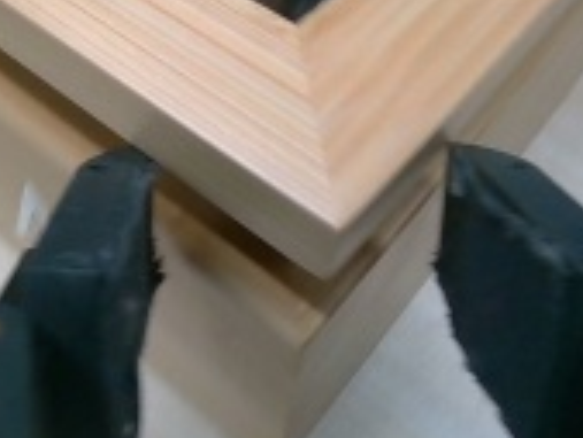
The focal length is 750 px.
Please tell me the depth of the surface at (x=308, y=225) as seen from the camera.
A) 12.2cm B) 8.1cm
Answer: B) 8.1cm
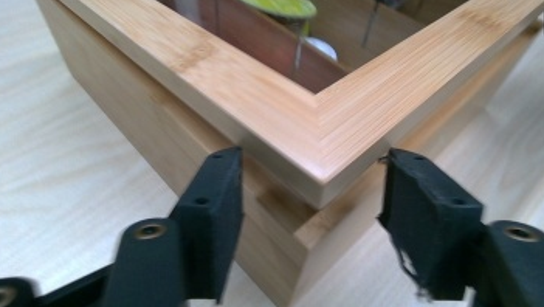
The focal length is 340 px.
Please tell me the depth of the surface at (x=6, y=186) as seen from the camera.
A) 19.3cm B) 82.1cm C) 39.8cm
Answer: A) 19.3cm
